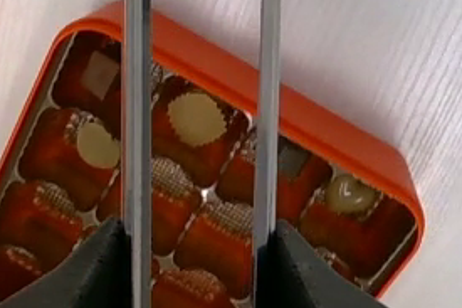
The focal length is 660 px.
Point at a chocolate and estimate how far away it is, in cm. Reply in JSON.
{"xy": [197, 120], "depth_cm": 31.8}
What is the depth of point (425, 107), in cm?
32.0
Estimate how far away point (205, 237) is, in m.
0.317
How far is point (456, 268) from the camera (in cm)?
34.8
